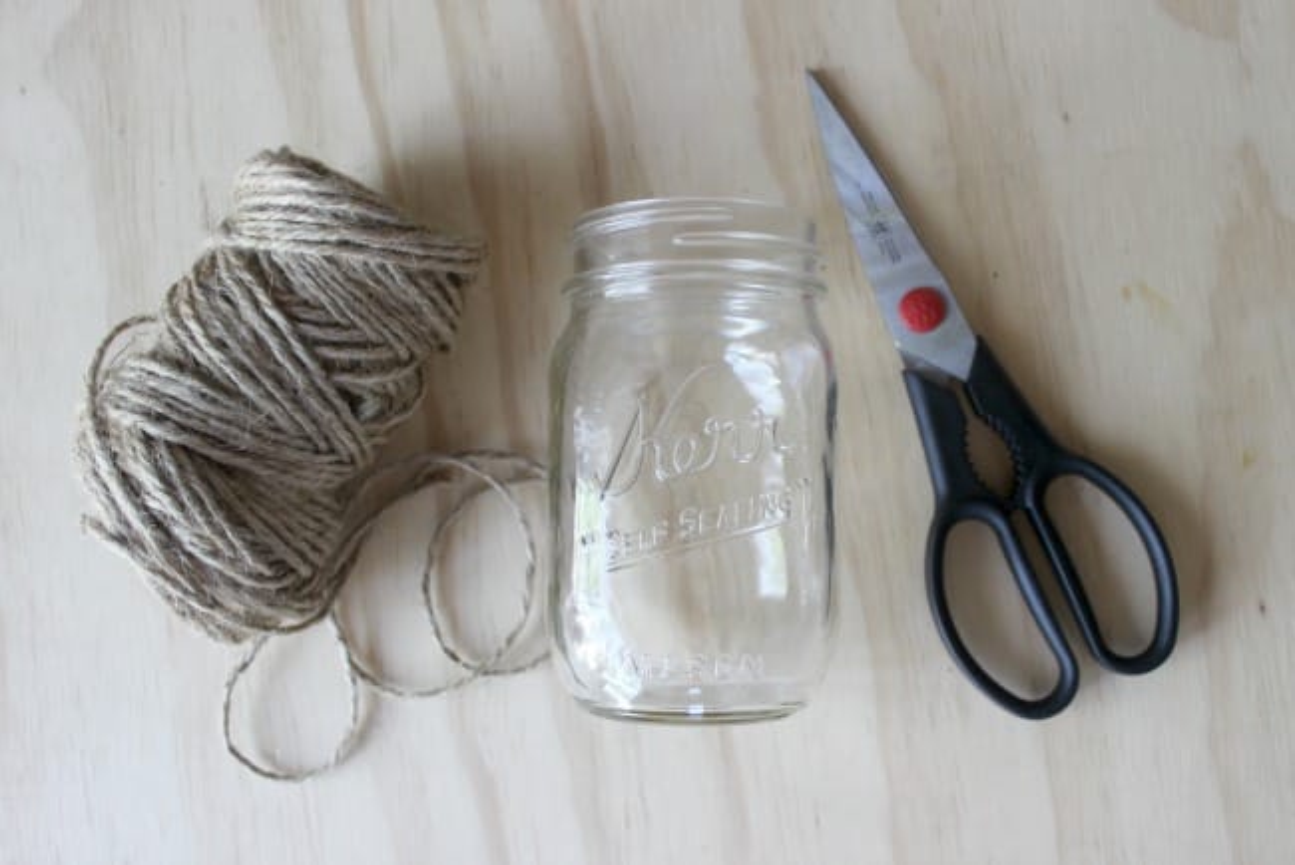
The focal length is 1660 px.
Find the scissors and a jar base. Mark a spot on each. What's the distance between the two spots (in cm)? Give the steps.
Scissors: at (1005, 415), depth ~ 54.4 cm
Jar base: at (692, 714), depth ~ 53.1 cm
Difference across the image ~ 14.0 cm
Depth difference = 54.4 - 53.1 = 1.3 cm
Straight-line distance = sqrt(difference across the image**2 + depth difference**2) = sqrt(14.0**2 + 1.3**2) = 14.1 cm
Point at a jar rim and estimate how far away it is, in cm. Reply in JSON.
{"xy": [694, 246], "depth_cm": 53.1}
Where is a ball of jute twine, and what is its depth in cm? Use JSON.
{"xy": [285, 425], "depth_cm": 51.3}
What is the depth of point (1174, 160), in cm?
56.5
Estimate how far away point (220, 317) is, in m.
0.510
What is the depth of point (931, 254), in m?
0.563
